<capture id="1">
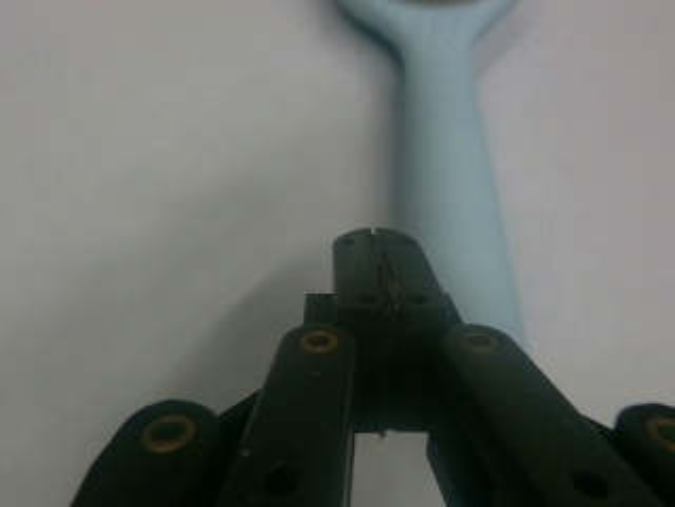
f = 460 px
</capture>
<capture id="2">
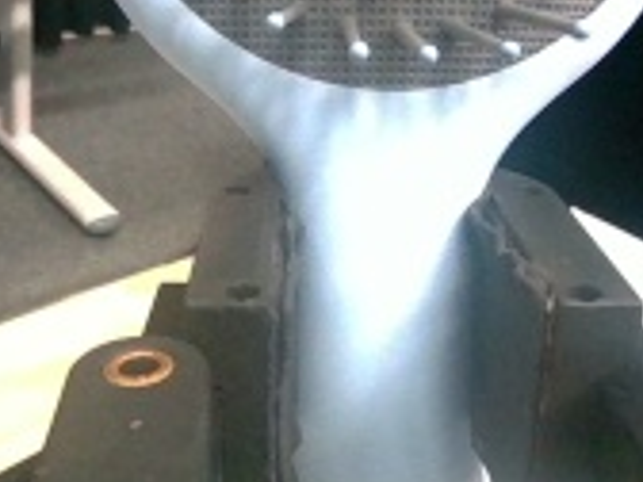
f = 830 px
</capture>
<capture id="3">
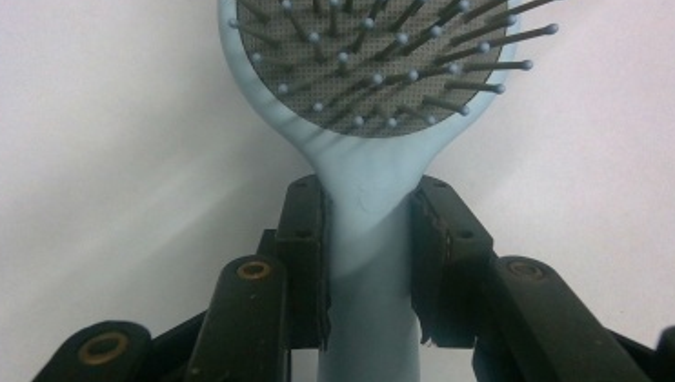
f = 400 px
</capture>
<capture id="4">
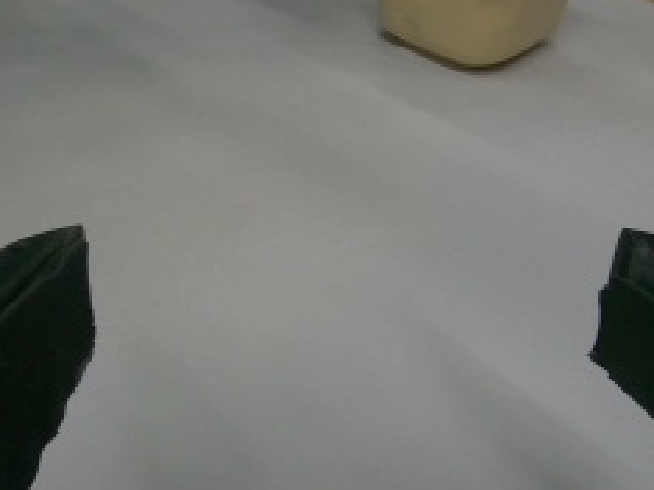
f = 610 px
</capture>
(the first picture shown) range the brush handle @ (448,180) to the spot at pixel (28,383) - 129 mm.
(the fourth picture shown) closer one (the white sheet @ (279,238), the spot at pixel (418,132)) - The white sheet @ (279,238).
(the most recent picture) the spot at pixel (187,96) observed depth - 293 mm.
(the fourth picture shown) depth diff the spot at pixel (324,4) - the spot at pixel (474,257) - 171 mm.
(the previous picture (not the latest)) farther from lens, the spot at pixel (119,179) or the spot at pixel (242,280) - The spot at pixel (119,179).
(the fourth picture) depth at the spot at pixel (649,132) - 286 mm.
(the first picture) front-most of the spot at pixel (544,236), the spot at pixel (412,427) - The spot at pixel (412,427).
